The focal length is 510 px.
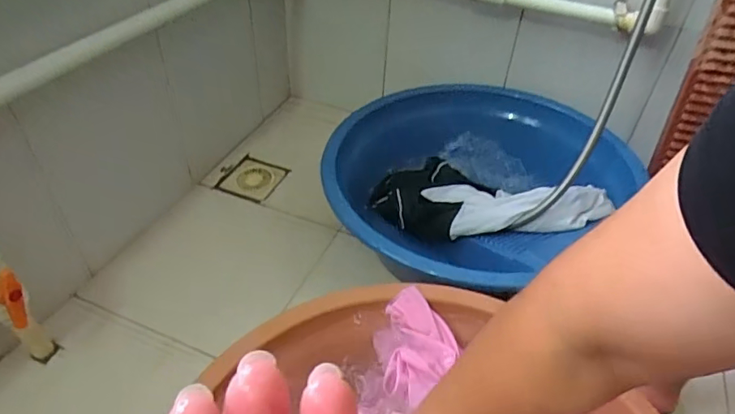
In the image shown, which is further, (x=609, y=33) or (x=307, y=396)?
(x=609, y=33)

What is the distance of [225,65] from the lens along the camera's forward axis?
41.26 inches

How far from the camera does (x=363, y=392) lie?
52.7 centimetres

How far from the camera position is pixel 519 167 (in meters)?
0.988

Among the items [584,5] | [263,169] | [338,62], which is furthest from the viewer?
[338,62]

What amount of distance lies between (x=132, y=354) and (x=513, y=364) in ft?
1.903

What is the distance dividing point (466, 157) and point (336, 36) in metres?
0.498

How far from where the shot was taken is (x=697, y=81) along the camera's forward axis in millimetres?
747

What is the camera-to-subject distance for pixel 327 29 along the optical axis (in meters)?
1.230

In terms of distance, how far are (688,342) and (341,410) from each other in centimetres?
20.9

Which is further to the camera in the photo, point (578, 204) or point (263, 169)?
point (263, 169)

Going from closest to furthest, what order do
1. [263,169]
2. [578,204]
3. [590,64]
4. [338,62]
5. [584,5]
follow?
[578,204] → [584,5] → [590,64] → [263,169] → [338,62]

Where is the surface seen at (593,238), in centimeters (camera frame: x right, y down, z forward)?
(13.3, 1.8, 30.0)

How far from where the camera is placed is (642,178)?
90.2cm

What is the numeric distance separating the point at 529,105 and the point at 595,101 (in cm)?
16.3

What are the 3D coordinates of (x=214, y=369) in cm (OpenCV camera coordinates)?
(-15.9, 16.9, 52.7)

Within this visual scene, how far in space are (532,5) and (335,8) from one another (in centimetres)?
47.0

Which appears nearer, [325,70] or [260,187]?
[260,187]

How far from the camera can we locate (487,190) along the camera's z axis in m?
0.840

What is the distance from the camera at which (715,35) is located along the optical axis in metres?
0.709

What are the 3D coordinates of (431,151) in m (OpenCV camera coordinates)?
(0.126, -0.108, 0.989)

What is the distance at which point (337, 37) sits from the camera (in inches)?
49.71

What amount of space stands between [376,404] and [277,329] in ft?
0.449
